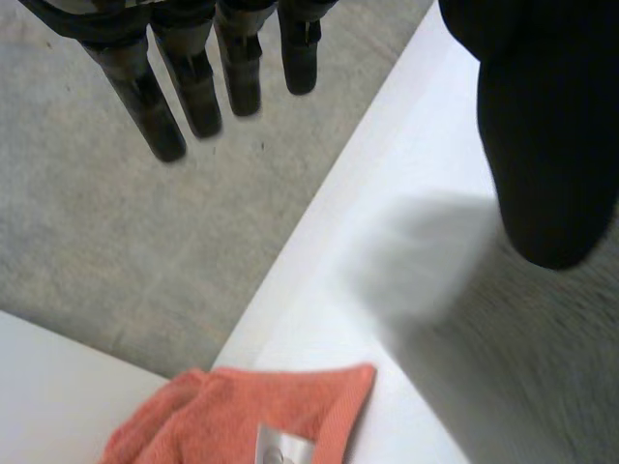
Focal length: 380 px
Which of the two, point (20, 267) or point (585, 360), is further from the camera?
point (20, 267)
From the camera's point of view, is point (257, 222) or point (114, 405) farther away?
point (257, 222)
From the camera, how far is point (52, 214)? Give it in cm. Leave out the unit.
48.4
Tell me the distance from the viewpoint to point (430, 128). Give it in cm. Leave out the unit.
31.3
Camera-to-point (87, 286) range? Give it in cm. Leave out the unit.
51.1
